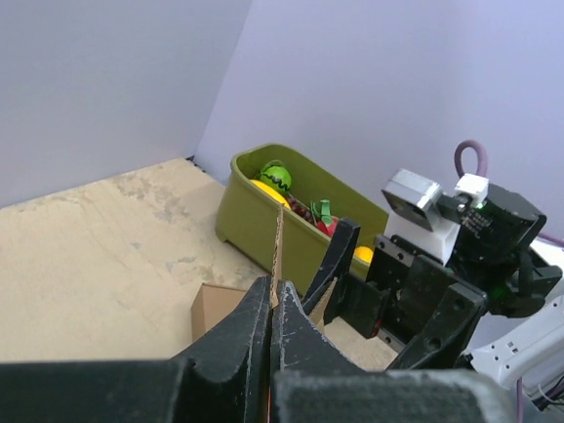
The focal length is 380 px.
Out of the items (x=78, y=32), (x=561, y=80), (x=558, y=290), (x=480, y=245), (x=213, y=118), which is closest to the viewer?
(x=480, y=245)

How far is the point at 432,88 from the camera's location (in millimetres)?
775

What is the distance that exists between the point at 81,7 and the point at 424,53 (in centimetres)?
61.0

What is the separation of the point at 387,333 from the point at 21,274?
1.687 feet

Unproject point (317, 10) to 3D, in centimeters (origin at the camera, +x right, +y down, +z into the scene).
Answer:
(7.7, -43.3, 82.4)

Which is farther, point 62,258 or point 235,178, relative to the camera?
point 235,178

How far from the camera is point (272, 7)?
86.2cm

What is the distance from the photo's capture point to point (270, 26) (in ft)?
2.88

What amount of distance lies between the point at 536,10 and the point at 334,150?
46.0cm

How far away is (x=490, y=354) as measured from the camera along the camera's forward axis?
56.2cm

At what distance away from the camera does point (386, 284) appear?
1.091ft

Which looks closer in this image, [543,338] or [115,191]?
[543,338]

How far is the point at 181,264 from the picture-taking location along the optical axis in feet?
2.30

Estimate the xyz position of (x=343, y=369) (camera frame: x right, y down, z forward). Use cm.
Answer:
(0.5, 1.4, 3.2)

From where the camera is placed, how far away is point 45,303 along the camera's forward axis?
1.735ft

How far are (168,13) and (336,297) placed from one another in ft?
1.98

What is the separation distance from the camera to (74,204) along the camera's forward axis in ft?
2.31

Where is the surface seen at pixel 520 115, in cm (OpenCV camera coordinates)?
(46.4, -18.6, 72.2)

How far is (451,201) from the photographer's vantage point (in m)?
0.27

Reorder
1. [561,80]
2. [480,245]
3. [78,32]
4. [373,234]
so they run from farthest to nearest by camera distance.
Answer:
[373,234] > [561,80] > [78,32] > [480,245]

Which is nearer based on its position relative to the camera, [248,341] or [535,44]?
[248,341]

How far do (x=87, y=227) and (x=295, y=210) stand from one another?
1.358ft

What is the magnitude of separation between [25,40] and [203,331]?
0.46 meters
